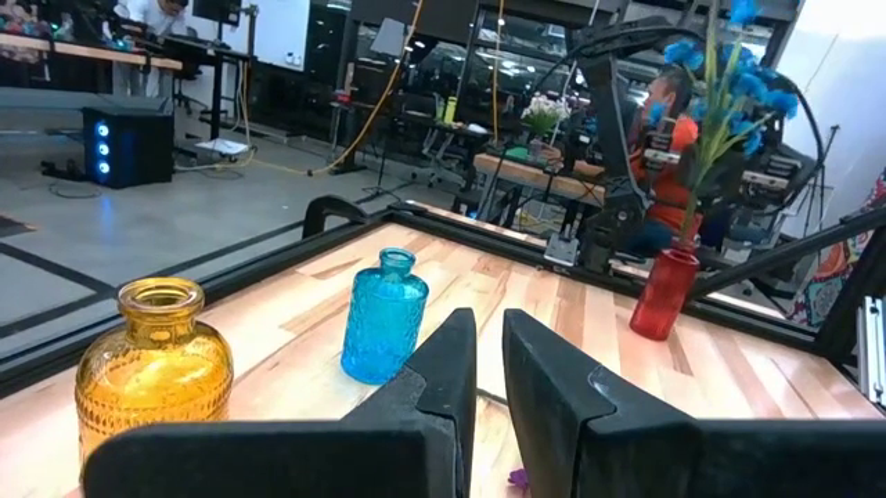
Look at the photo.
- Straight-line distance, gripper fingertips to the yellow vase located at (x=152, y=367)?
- 16.8 cm
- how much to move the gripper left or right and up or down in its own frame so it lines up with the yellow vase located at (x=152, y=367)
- 14.1 cm left, 5.9 cm down
